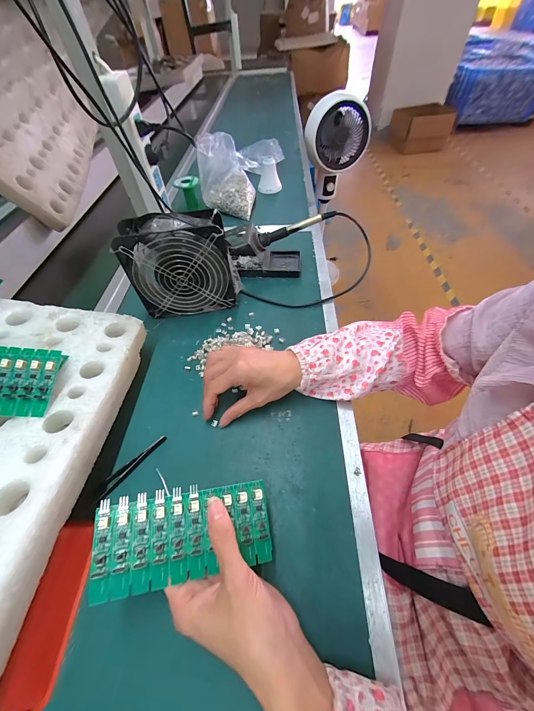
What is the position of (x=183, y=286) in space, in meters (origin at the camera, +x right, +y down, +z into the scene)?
(-0.130, -0.107, 0.420)

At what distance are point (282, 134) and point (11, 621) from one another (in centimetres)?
136.9

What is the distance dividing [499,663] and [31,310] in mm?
650

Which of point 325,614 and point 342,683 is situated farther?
point 325,614

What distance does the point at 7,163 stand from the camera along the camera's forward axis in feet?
1.651

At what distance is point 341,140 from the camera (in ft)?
3.549

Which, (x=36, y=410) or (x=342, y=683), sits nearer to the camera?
(x=342, y=683)

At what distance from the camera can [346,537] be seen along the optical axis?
10.67 inches

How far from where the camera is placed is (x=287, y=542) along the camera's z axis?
272 millimetres

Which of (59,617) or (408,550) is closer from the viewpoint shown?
(59,617)

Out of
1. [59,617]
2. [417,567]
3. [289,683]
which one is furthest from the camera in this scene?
[417,567]

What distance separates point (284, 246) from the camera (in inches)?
21.31

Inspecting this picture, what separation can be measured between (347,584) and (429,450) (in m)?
0.250

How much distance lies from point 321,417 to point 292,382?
0.063 meters

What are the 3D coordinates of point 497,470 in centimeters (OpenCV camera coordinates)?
(19.4, 9.6, 22.7)

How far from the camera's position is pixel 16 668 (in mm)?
209

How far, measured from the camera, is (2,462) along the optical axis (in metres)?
0.238

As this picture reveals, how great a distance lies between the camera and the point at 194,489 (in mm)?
244

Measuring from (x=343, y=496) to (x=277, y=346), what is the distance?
8.65 inches

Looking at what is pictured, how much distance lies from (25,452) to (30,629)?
5.58 inches

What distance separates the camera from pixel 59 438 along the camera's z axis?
0.837 feet

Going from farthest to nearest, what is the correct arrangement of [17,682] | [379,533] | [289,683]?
[379,533] > [17,682] > [289,683]

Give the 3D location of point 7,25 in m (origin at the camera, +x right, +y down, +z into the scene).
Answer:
(-0.395, -0.504, 0.410)
